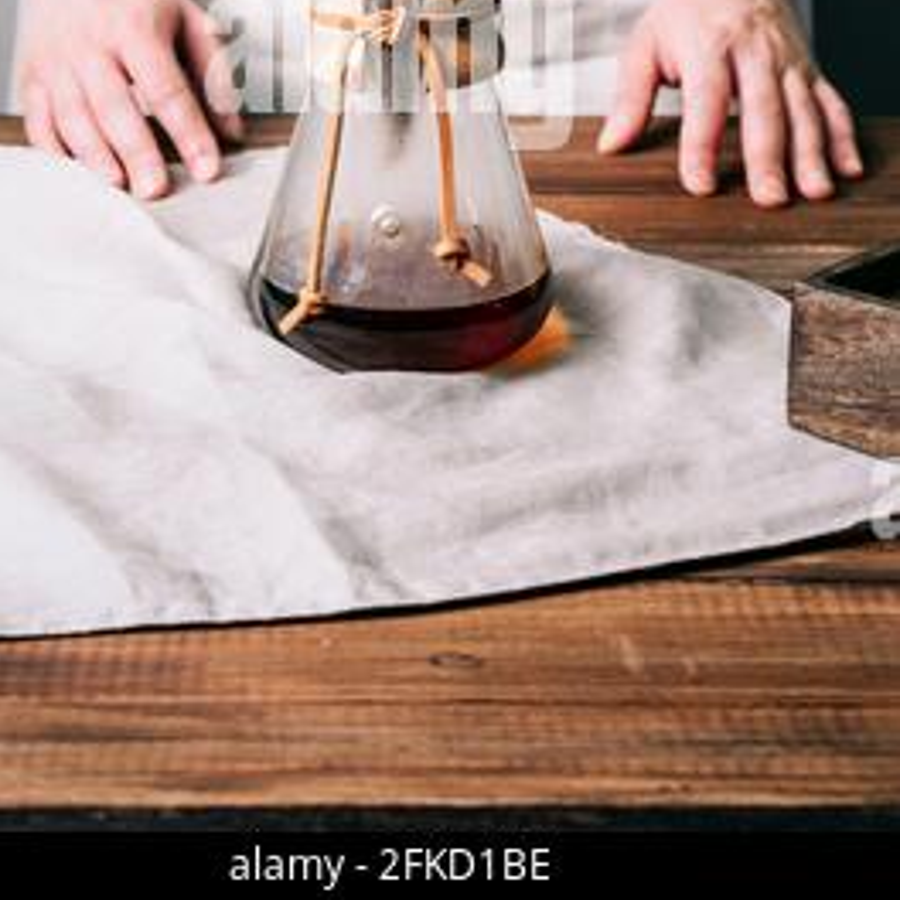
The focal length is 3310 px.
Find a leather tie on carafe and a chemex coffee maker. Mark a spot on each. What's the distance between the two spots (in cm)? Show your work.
Leather tie on carafe: pixel (332, 155), depth ~ 115.3 cm
Chemex coffee maker: pixel (400, 56), depth ~ 114.8 cm
Gap in the image plane ~ 4.2 cm
Depth gap = 115.3 - 114.8 = 0.5 cm
Distance = sqrt(gap in the image plane**2 + depth gap**2) = sqrt(4.2**2 + 0.5**2) = 4.2 cm
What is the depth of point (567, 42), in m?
1.695
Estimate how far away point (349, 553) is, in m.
1.059
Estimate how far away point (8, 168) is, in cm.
135.3
